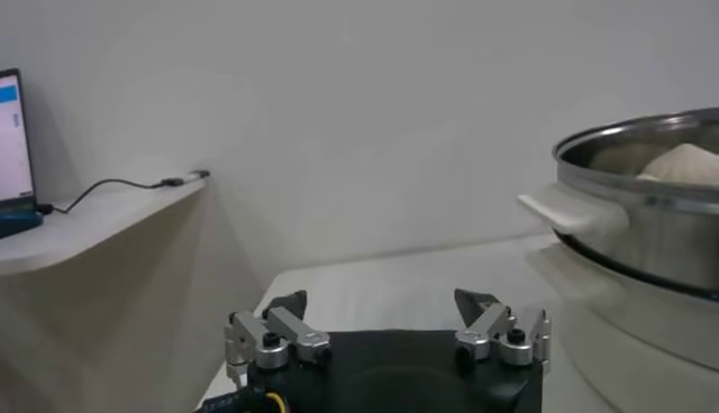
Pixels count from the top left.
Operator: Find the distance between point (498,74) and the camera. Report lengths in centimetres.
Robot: 60.2 centimetres
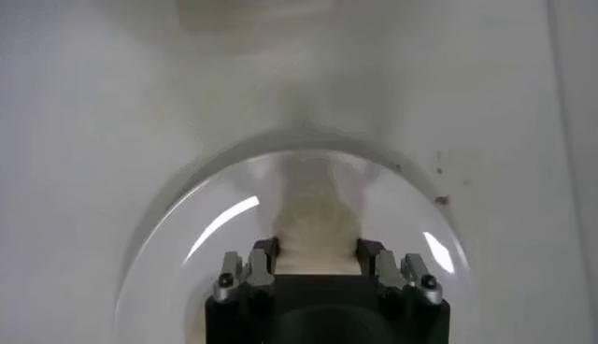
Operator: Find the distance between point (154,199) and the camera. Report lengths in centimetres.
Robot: 29.4 centimetres
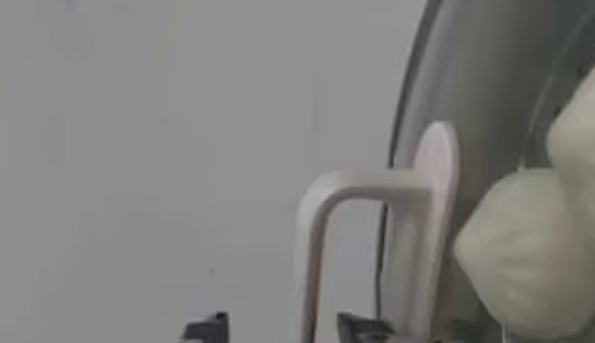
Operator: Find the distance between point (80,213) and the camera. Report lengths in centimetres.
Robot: 54.3 centimetres
